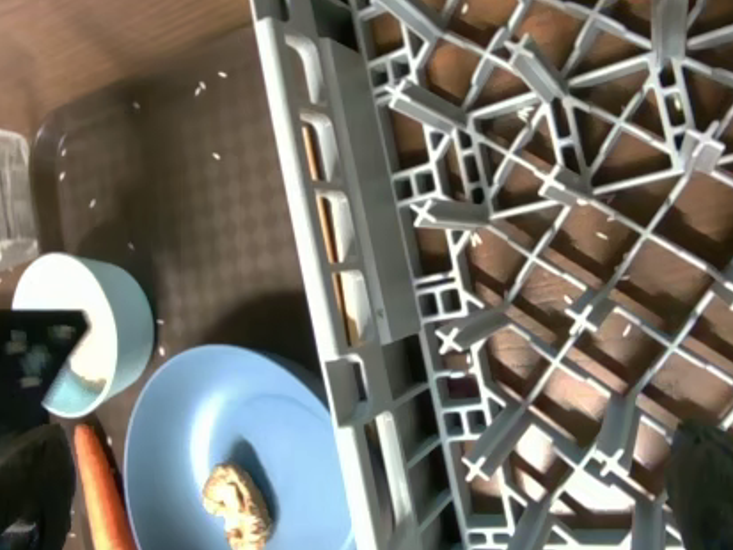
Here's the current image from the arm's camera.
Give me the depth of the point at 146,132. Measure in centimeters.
Roughly 43.2 cm.
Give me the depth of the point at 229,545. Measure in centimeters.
Roughly 40.6 cm.
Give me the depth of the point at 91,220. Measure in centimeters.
Roughly 46.7 cm.
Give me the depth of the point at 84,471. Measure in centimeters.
Roughly 46.5 cm.
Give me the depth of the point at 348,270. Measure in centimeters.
Roughly 27.4 cm.
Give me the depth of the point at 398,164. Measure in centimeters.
Roughly 33.2 cm.
